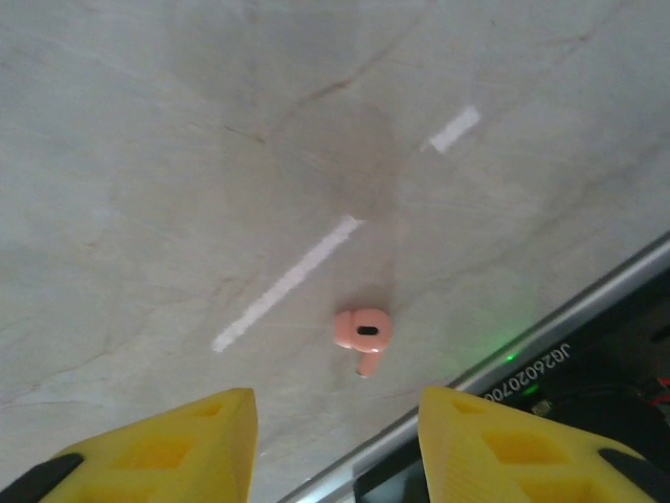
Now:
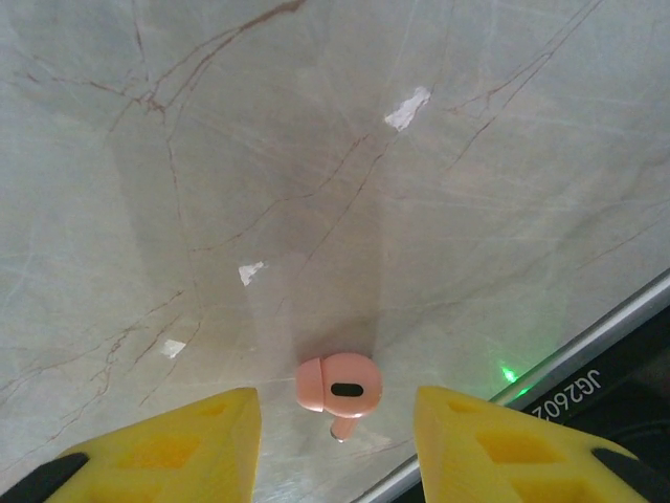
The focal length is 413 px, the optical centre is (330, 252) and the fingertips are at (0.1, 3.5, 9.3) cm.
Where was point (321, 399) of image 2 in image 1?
[350, 339]
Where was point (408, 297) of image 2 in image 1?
[415, 271]
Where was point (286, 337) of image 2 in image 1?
[328, 295]
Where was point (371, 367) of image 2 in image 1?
[386, 318]
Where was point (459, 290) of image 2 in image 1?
[452, 269]
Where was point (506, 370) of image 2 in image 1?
[493, 337]
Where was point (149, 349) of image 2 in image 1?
[237, 295]
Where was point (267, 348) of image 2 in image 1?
[314, 302]
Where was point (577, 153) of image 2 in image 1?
[535, 174]
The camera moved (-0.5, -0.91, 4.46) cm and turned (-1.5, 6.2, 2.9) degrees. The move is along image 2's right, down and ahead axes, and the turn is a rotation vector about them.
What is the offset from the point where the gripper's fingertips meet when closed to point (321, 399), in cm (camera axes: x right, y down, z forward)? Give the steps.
In image 1: (350, 339)
Lens distortion: small
Without the rotation = (350, 339) rotated by (1.5, -6.2, -2.9) degrees = (309, 328)
Shift in y = 328 - 399 = -71 px
Pixels from centre = 328 - 252 = 76 px
Depth = (focal length × move down - pixels from centre × move ahead) / shift = (413 × (-0.91) - 76 × 4.46) / (-71) = (-375.83 - 338.96) / (-71) = -714.79 / (-71) = 10.1 cm
Right of the camera = (x - centre x) × depth / focal length = (321 - 330) × 10.1 / 413 = -0.2 cm
Down from the camera = (y - centre y) × depth / focal length = (399 - 252) × 10.1 / 413 = 3.6 cm
From the fingertips = (right, down, depth) - fingertips = (-0.2, 3.6, 10.1) - (0.1, 3.5, 9.3) = (-0.3, 0.1, 0.8) cm
Between the fingers? maybe
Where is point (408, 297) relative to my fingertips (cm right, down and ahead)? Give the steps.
In image 1: (415, 271)
Lens distortion: small
Without the rotation = (415, 271) rotated by (1.5, -6.2, -2.9) degrees = (370, 257)
Shift in y = 257 - 297 = -40 px
Pixels from centre = 257 - 252 = 5 px
Depth = (focal length × move down - pixels from centre × move ahead) / shift = (413 × (-0.91) - 5 × 4.46) / (-40) = (-375.83 - 22.3) / (-40) = -398.13 / (-40) = 10.0 cm
Right of the camera = (x - centre x) × depth / focal length = (408 - 330) × 10.0 / 413 = 1.9 cm
Down from the camera = (y - centre y) × depth / focal length = (297 - 252) × 10.0 / 413 = 1.1 cm
From the fingertips = (right, down, depth) - fingertips = (1.9, 1.1, 10.0) - (0.1, 3.5, 9.3) = (1.8, -2.4, 0.7) cm
Between the fingers? no
